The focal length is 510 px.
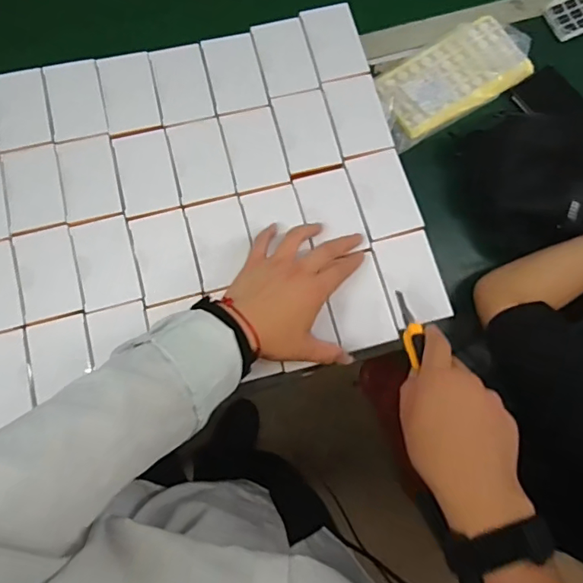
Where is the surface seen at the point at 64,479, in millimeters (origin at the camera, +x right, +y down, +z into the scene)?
(-137, 110, 303)

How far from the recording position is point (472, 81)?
730mm

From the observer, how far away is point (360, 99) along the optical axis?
587 mm

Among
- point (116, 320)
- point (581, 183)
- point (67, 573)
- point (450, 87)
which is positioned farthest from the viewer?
point (450, 87)

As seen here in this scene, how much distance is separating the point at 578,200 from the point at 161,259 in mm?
504

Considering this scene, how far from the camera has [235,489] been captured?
21.18 inches

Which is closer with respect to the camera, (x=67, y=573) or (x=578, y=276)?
(x=67, y=573)

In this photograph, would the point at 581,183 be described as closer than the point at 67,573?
No

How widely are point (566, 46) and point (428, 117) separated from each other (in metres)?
0.246

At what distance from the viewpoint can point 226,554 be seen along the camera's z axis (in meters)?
0.378

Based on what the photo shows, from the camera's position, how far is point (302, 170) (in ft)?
1.878

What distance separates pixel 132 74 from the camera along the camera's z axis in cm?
56.1

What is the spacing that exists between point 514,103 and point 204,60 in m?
0.433

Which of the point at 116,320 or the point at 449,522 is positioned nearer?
the point at 449,522

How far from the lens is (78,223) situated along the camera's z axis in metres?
0.539

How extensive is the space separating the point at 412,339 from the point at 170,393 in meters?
0.239

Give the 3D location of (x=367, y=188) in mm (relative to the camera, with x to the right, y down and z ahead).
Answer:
(82, -120, 575)

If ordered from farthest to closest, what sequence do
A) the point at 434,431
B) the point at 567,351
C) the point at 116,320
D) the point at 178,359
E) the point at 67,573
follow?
1. the point at 567,351
2. the point at 116,320
3. the point at 434,431
4. the point at 178,359
5. the point at 67,573

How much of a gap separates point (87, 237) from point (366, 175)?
321 mm

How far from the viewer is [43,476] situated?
0.294 m

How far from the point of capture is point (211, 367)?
0.390 metres

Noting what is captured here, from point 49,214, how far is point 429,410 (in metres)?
0.433

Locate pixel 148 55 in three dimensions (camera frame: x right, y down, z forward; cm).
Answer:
(-17.4, -28.7, 56.7)
